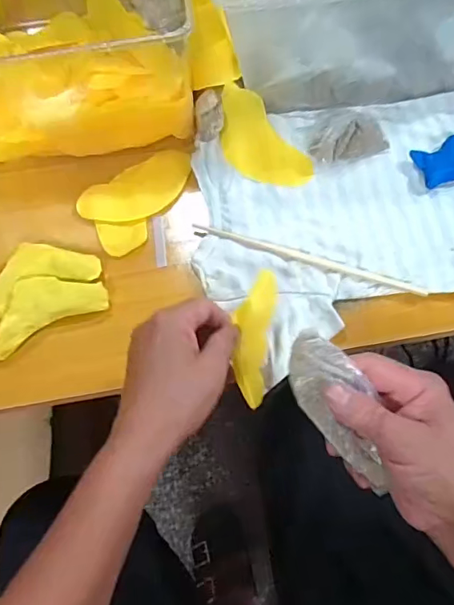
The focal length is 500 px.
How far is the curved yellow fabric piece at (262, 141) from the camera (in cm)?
52.0
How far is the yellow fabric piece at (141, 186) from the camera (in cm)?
50.5
